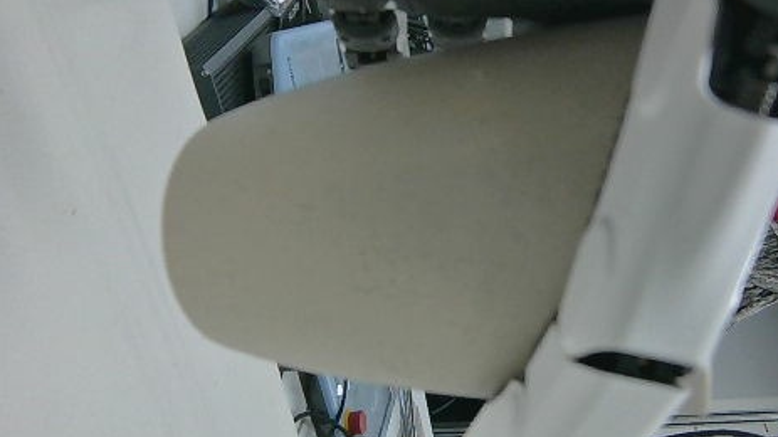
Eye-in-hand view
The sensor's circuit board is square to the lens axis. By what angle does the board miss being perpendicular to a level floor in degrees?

15 degrees

